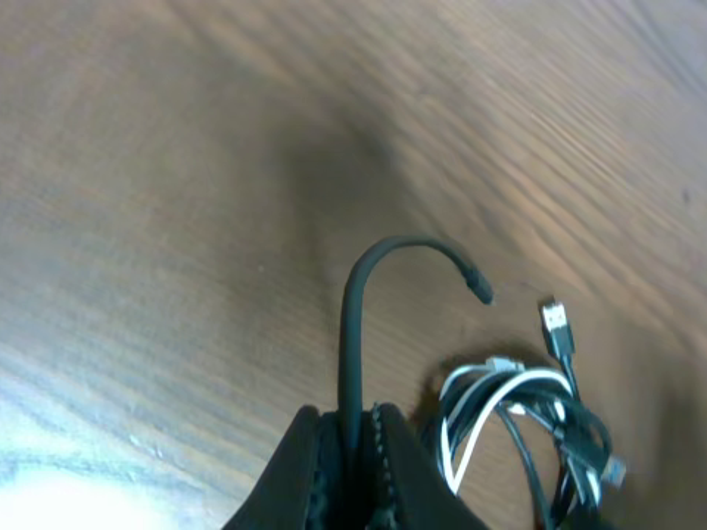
Q1. What's the distance to the surface at (x=114, y=102) from the camera position? Give it in m.
A1. 0.218

Q2. Length of the straight line joining the surface at (x=114, y=102) and the surface at (x=155, y=240)? Give it in m.
A2. 0.067

Q3. What's the distance from my viewpoint to the surface at (x=482, y=225)? Give it in m.
A3. 0.281

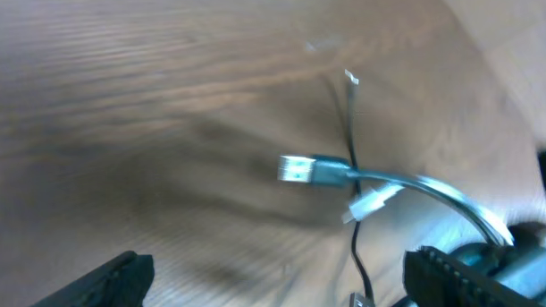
Q4. What's the distance to the surface at (x=80, y=267) from the camera position? Give it in m.
A4. 0.206

Q5. Length of the straight line joining the surface at (x=294, y=119) and the surface at (x=371, y=251)? Give it in m.
A5. 0.175

Q6. What's the distance from my viewpoint to the surface at (x=331, y=295)? Give it in m.
A6. 0.283

